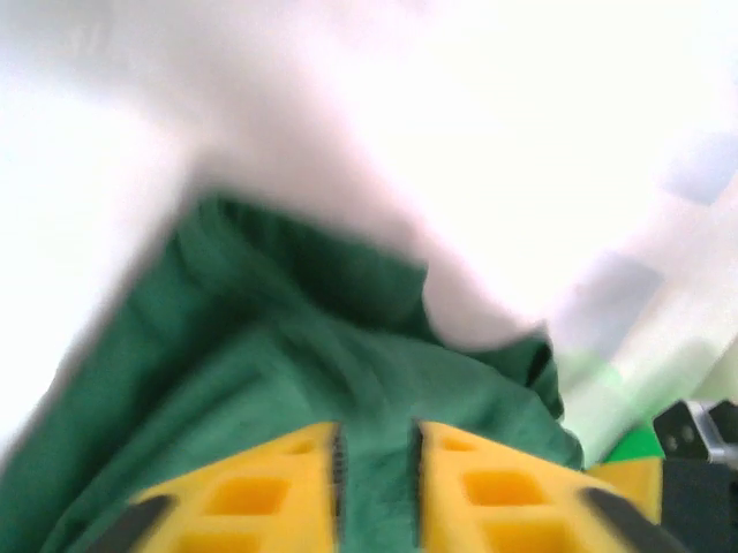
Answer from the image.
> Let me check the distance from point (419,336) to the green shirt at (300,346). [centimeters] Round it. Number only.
6
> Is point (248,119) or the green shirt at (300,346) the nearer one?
point (248,119)
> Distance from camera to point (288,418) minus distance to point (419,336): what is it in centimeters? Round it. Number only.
-3
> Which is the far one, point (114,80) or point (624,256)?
point (624,256)
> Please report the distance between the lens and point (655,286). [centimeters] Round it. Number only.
33
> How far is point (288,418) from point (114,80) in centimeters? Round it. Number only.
13
